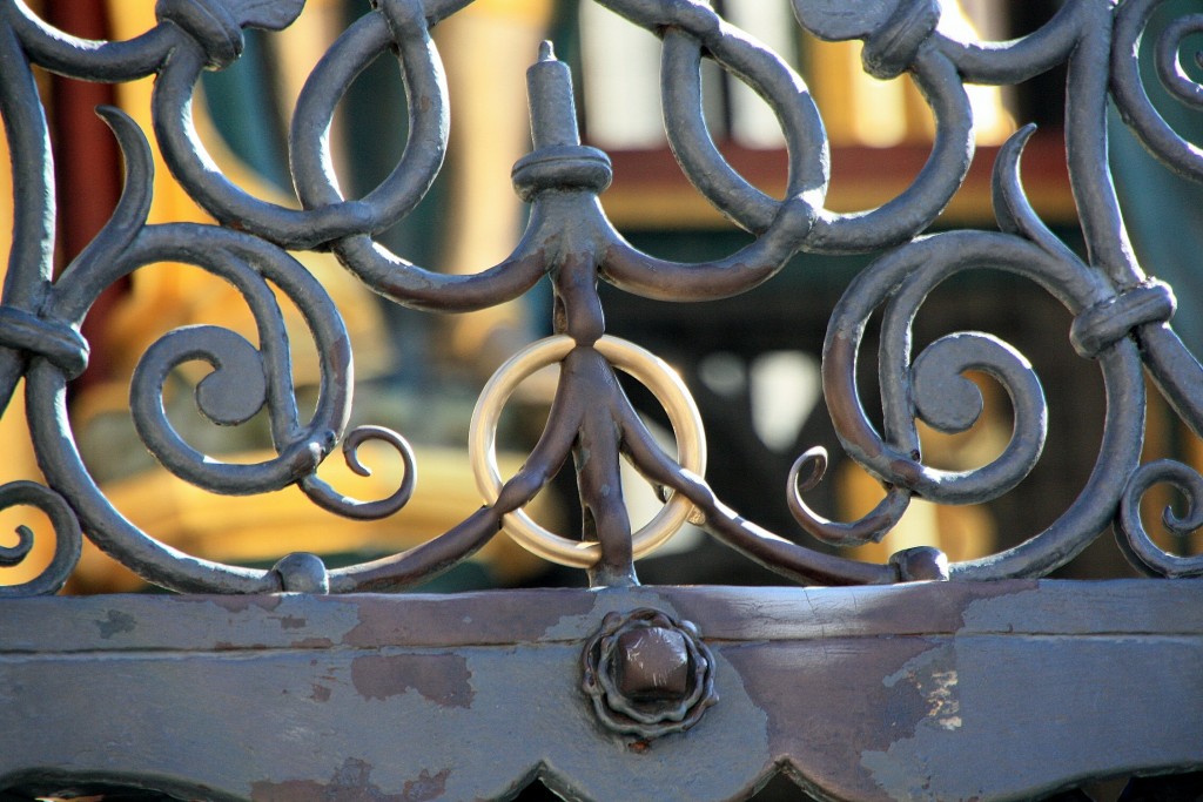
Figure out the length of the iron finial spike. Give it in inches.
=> 1.9
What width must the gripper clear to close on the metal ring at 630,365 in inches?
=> 4.1
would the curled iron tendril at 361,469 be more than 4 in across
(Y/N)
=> N
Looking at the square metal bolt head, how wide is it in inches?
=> 1.3
